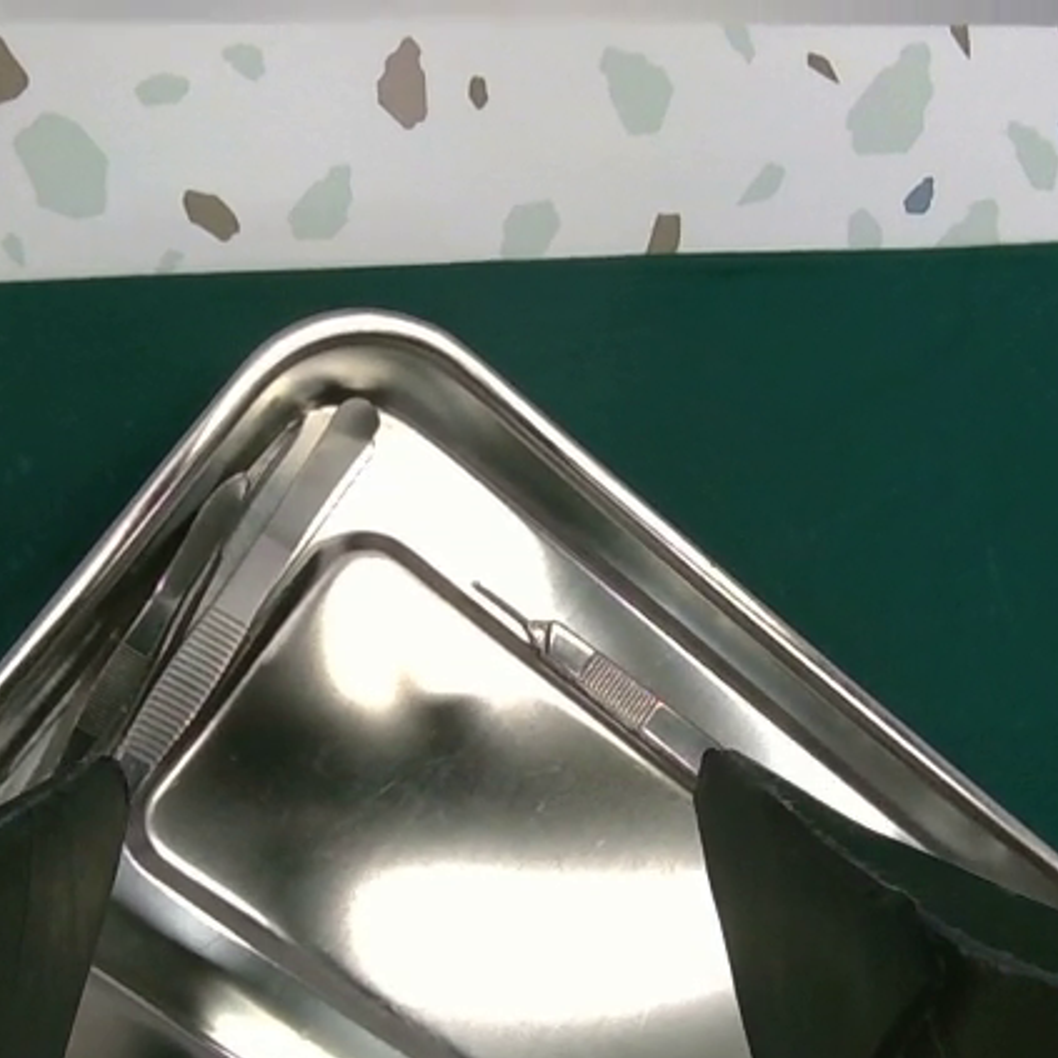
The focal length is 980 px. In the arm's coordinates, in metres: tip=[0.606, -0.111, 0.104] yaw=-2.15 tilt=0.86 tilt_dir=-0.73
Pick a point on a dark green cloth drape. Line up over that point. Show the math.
Dark green cloth drape: pixel (969, 461)
Where the gripper would land: (366, 713)
Gap right in the image ~ 0.159 m
Gap up in the image ~ 0.065 m
Image right, in the arm's axes = (cos(yaw), sin(yaw)) = (cos(-2.15), sin(-2.15)) = (-0.547, -0.837)
Image up, in the arm's axes = (-sin(yaw), cos(yaw)) = (0.837, -0.547)
Move = gap right * image right + gap up * image up = 0.159 * (-0.547, -0.837) + 0.065 * (0.837, -0.547) = (-0.033, -0.169) m
Goal = tip + move = (0.606, -0.111) + (-0.033, -0.169) = (0.573, -0.280) m
Length of the move = sqrt((-0.033)**2 + (-0.169)**2) = 0.172 m
Lined up before the move (within 0.02 m)? 0.172 >= 0.02, so no
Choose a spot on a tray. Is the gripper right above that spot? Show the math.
Tray: pixel (408, 961)
Where the gripper would land: (366, 713)
Gap right in the image ~ 0.010 m
Gap up in the image ~ -0.059 m
Image right, in the arm's axes = (cos(yaw), sin(yaw)) = (cos(-2.15), sin(-2.15)) = (-0.547, -0.837)
Image up, in the arm's axes = (-sin(yaw), cos(yaw)) = (0.837, -0.547)
Move = gap right * image right + gap up * image up = 0.010 * (-0.547, -0.837) + (-0.059) * (0.837, -0.547) = (-0.055, 0.024) m
Goal = tip + move = (0.606, -0.111) + (-0.055, 0.024) = (0.551, -0.087) m
Length of the move = sqrt((-0.055)**2 + 0.024**2) = 0.060 m
Lined up (within 0.02 m)? 0.060 >= 0.02, so no
